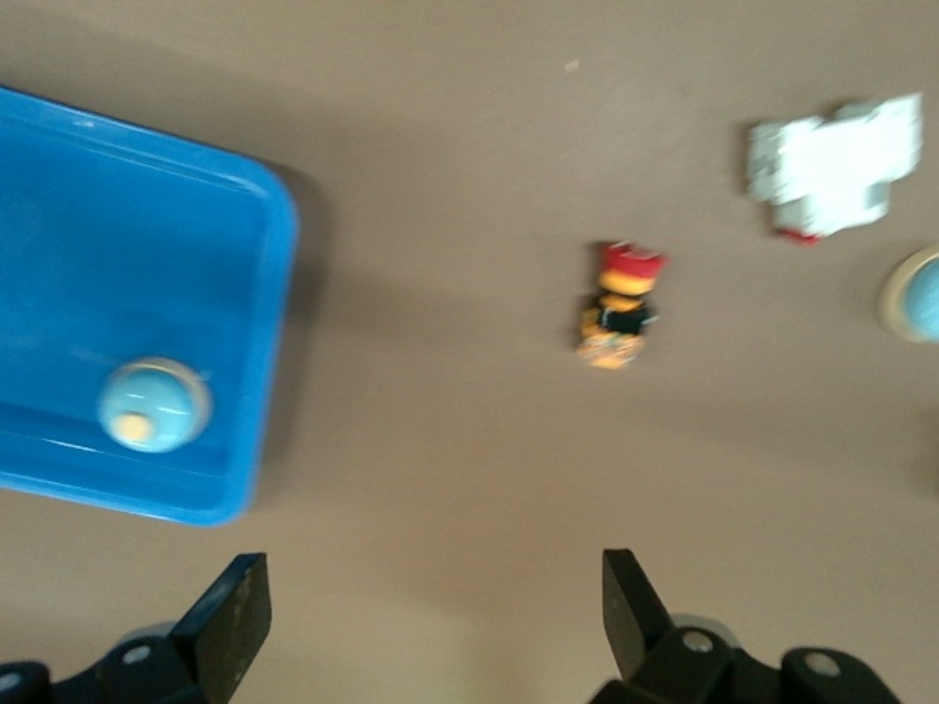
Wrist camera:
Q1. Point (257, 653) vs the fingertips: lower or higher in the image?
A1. lower

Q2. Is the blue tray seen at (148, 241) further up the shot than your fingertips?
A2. yes

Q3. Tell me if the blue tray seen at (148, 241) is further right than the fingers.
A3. no

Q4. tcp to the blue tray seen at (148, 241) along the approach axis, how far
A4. 21.3 cm

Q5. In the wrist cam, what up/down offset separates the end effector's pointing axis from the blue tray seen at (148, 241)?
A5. up: 10.9 cm

